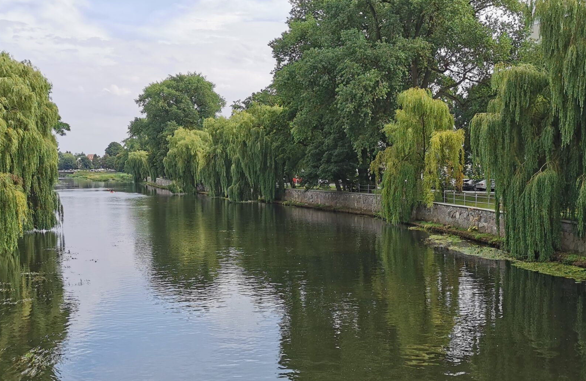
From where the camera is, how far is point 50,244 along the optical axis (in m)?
28.0

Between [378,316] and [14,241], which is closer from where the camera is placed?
[378,316]

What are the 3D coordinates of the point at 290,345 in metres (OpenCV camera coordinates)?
(-0.04, 3.27, 12.76)

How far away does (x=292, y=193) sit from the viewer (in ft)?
176

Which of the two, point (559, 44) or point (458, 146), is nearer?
point (559, 44)

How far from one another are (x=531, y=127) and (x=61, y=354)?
1488cm

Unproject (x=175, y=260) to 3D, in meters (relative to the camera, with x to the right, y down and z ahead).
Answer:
(-4.49, 2.69, 23.50)

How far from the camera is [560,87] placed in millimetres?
17069

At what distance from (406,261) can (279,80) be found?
19.4 metres

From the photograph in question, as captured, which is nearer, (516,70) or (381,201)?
(516,70)

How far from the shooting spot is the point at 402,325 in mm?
13989

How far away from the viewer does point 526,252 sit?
775 inches

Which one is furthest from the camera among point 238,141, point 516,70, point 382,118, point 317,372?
point 238,141

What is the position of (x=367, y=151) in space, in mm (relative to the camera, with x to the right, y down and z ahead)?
(5056, -2653, 39727)

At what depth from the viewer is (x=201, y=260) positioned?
23616 millimetres

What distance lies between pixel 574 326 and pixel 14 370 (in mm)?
11712

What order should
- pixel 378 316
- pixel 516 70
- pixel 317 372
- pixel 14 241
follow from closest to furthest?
pixel 317 372 → pixel 378 316 → pixel 516 70 → pixel 14 241

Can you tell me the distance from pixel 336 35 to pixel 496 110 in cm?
1769

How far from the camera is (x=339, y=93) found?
32.9m

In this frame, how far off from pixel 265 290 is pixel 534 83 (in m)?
10.8

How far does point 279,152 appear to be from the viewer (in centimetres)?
5045

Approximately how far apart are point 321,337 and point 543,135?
33.4 feet

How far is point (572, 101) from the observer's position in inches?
657
